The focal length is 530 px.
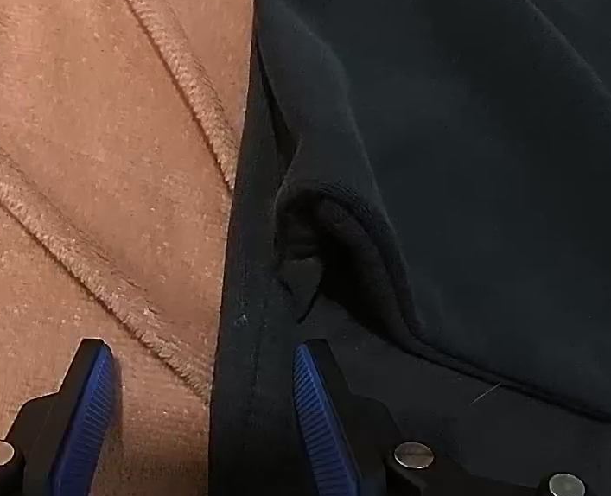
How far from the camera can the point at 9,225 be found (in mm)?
115

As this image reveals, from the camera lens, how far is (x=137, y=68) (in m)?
0.14

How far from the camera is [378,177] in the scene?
0.14m

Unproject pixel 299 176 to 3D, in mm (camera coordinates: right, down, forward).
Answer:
(-1, -16, 120)

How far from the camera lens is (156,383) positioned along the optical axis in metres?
0.12

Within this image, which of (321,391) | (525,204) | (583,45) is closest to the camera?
(321,391)

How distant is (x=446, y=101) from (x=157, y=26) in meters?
0.09

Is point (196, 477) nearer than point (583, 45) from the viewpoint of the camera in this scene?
Yes

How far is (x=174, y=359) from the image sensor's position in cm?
11.9

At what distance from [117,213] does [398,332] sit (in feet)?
0.25

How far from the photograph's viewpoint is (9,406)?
0.339ft

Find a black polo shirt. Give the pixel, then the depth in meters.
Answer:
(540,132), 0.162 meters

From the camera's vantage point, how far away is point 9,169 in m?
0.12

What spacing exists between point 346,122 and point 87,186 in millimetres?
68

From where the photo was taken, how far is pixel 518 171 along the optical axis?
0.16 m

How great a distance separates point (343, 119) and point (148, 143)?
0.05 metres

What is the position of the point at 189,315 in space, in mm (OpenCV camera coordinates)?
(-27, 16, 123)

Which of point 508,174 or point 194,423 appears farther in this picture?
point 508,174
